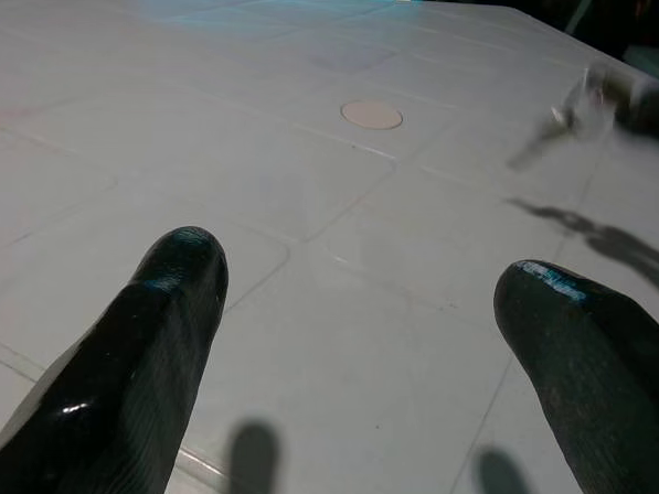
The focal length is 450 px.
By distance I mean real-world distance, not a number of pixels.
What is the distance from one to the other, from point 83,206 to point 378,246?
5.68 inches

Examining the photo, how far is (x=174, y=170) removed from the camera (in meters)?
0.249

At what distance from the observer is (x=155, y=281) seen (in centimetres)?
7.5

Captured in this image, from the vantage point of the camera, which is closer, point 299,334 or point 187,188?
point 299,334

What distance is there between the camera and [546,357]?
8.4cm

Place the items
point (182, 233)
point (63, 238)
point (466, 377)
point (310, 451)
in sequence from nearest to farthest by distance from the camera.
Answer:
point (182, 233)
point (310, 451)
point (466, 377)
point (63, 238)

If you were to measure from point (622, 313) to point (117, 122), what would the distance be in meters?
0.288

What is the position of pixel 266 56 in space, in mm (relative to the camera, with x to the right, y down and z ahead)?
(-56, -170, 400)

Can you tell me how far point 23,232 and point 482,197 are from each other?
23.7cm

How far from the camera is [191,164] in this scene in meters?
0.255

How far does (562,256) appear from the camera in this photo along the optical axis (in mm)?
231

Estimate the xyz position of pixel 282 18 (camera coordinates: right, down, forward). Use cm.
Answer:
(-5.3, -25.6, 50.0)

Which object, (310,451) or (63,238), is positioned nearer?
(310,451)

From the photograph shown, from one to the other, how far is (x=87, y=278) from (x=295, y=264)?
0.283 feet

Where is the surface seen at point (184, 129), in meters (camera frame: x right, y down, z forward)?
(-0.091, -0.074, 0.284)

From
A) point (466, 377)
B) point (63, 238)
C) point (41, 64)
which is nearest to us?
point (466, 377)

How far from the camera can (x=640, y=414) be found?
0.061 meters

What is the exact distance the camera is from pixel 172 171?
0.248m

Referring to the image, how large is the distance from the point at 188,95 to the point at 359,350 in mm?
238

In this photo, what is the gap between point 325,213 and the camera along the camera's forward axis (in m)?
0.236

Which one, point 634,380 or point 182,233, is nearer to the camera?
point 634,380

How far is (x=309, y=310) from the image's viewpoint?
18.6 cm

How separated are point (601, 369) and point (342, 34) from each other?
48.1 cm
